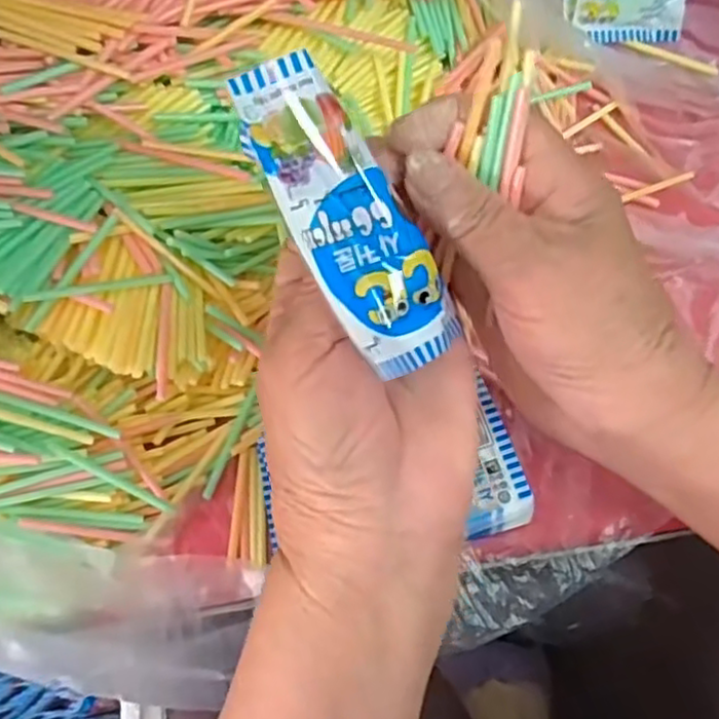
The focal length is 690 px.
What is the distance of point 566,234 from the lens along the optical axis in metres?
0.217

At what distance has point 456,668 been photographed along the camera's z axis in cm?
54.1

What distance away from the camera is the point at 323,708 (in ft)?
0.661

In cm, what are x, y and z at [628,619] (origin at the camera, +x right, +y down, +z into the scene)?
(15.8, 15.3, 40.8)

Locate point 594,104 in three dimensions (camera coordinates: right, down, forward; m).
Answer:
(0.131, -0.143, 0.388)

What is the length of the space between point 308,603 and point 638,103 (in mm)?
332

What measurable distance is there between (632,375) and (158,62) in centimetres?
24.0

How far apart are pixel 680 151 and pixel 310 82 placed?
247 mm

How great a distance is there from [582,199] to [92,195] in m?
0.206

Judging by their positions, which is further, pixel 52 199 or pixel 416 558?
pixel 52 199

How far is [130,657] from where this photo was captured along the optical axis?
0.253m

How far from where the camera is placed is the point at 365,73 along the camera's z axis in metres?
0.358

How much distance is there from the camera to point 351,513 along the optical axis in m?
0.204

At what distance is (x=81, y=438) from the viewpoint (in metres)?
0.290

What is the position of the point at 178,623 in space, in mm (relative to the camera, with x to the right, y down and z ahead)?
(-71, 103, 271)

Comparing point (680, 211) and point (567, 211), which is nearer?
point (567, 211)

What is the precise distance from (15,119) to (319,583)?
226 mm

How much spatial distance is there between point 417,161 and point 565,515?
0.555 feet

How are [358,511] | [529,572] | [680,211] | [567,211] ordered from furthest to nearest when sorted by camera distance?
1. [680,211]
2. [529,572]
3. [567,211]
4. [358,511]

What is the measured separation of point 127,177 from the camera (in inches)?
12.37

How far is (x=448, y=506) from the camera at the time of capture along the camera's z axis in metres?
0.214

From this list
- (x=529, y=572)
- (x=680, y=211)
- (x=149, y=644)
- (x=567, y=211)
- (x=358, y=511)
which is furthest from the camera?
(x=680, y=211)

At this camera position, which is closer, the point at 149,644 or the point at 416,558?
the point at 416,558
